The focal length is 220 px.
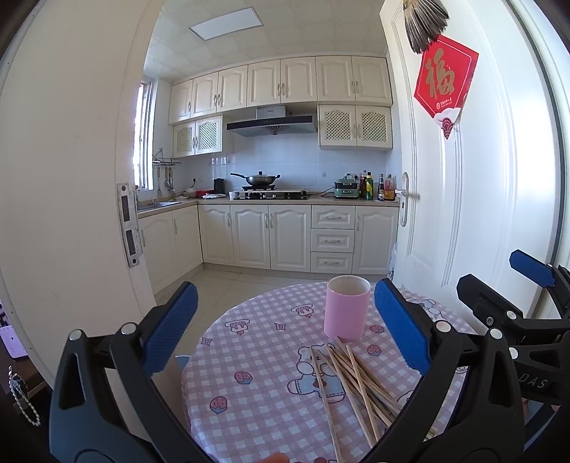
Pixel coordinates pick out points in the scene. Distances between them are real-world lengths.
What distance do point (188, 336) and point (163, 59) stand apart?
2.588m

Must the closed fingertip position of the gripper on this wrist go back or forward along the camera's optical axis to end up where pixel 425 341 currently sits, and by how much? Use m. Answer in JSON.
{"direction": "back", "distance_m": 0.070}

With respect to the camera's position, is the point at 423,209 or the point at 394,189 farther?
the point at 394,189

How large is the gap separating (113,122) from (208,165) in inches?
104.03

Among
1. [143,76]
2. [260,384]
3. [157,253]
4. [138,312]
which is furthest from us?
[143,76]

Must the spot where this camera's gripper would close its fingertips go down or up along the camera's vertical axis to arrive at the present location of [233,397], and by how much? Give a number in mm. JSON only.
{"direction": "down", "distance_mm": 222}

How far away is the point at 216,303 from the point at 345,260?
1.228 metres

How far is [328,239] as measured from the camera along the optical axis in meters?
2.011

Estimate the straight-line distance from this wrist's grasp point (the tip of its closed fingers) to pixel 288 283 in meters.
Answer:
1.990

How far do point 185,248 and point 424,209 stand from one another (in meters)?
2.048

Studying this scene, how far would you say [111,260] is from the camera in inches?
9.94

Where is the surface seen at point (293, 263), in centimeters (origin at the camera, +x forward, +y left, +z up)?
(213.8, -6.8, -42.6)

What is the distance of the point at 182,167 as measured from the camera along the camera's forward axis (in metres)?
2.689

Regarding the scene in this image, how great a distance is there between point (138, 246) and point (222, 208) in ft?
6.230

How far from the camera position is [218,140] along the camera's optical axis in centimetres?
232.6

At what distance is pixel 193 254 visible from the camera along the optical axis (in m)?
2.156

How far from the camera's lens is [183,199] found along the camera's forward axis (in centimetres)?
243.2

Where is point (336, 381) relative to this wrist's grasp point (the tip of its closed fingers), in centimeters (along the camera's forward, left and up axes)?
(13.4, -7.6, -21.4)

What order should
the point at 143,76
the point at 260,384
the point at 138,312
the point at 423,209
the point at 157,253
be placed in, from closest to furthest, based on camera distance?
1. the point at 260,384
2. the point at 138,312
3. the point at 423,209
4. the point at 157,253
5. the point at 143,76

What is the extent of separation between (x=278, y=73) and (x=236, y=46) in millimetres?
541

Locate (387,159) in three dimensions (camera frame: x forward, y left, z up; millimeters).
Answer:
(2169, -1095, 662)

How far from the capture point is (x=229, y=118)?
232.5 centimetres

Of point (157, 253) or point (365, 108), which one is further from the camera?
point (365, 108)

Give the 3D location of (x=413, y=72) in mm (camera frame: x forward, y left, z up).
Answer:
(669, -542, 633)

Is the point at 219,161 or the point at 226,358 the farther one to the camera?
the point at 219,161

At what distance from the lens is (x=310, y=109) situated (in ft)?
7.084

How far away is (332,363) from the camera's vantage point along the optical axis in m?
0.305
